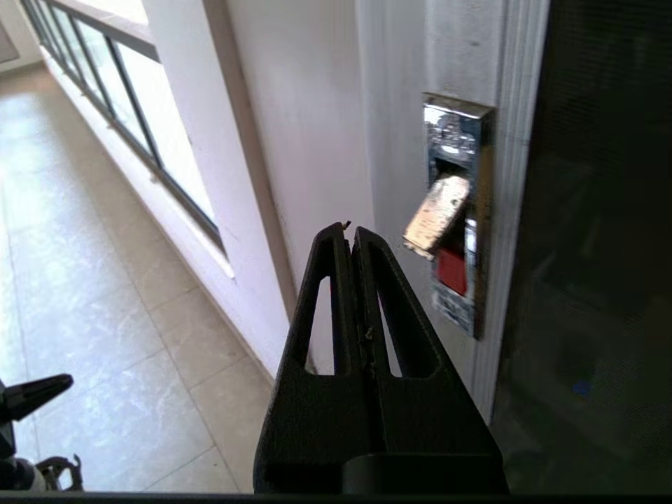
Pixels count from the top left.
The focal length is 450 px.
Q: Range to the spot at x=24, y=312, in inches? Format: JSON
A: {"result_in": 92.5}
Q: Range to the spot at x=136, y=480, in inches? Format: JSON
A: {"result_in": 61.2}
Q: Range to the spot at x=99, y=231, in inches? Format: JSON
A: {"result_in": 110.9}
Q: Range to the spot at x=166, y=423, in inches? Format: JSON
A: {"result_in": 67.4}
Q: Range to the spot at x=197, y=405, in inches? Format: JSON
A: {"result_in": 68.7}
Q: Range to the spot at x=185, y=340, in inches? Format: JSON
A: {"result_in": 79.5}
